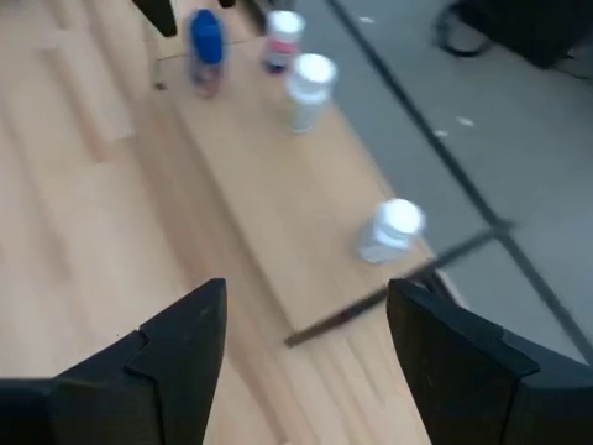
1. Depth of the surface at (341, 340) from the viewer?
~48 cm
2. Out of the surface at (454, 55) and the surface at (391, 131), which one is the farther away?
the surface at (454, 55)
3. In terms of distance from the camera, does the surface at (361, 165) exceed the surface at (542, 275)?
nope
4. Is the distance from the camera to the surface at (360, 99) smaller than the distance from the camera to the surface at (273, 155)?
nope
5. How much is the distance from the surface at (542, 275) to the surface at (273, 155)?
~156 cm
6. How far are the surface at (454, 55) and the surface at (361, 165) from each other?
~189 cm
